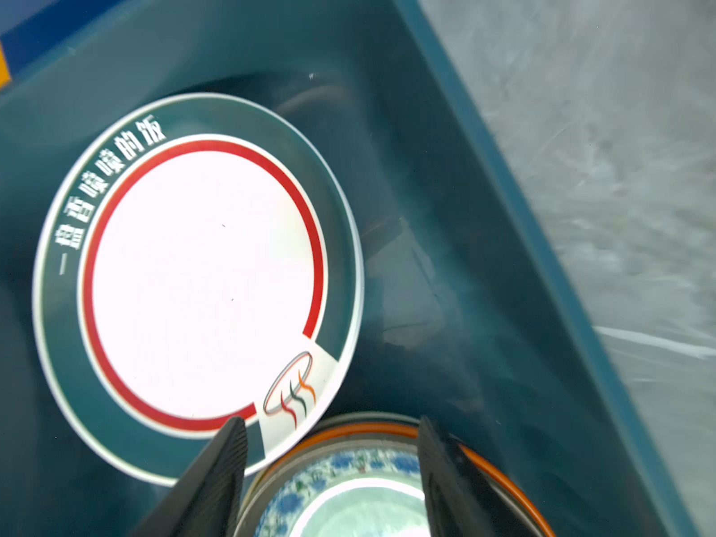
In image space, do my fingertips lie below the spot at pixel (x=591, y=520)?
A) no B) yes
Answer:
A
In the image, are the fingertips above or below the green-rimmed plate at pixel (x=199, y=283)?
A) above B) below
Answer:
B
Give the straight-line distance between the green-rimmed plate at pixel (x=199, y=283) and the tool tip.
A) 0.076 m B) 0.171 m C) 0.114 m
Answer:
C
